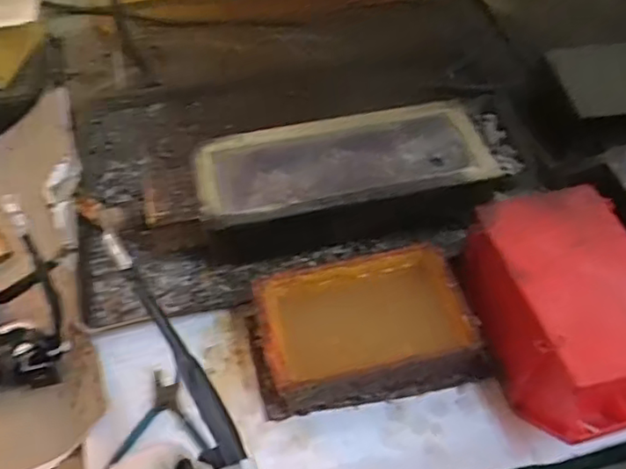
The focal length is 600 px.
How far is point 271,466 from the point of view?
56.0cm

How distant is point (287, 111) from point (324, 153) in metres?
0.24

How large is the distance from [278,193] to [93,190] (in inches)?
10.76

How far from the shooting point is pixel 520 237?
0.59 meters

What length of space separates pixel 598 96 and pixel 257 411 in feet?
2.20

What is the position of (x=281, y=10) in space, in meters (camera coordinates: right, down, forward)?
(-0.056, -0.407, 1.092)

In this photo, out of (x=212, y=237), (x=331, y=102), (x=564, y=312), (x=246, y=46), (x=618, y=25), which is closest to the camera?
(x=564, y=312)

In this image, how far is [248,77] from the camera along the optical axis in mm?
955

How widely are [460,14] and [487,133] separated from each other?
24.2 centimetres

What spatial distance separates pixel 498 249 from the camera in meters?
0.58

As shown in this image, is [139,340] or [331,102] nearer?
[139,340]

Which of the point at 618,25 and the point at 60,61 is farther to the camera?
the point at 618,25

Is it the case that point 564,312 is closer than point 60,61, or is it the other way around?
point 564,312

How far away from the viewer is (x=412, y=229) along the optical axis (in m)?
0.75

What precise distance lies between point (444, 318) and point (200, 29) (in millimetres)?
712

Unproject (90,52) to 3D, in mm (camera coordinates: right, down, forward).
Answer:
(-372, -305, 1010)

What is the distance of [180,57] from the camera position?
1.00m

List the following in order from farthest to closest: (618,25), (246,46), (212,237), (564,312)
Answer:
(618,25) → (246,46) → (212,237) → (564,312)

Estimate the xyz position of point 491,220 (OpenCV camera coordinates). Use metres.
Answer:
(0.178, -0.014, 0.603)

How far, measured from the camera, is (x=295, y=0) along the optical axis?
43.61 inches

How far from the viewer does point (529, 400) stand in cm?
56.3

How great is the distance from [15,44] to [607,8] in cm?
110.1

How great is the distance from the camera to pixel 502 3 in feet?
3.92
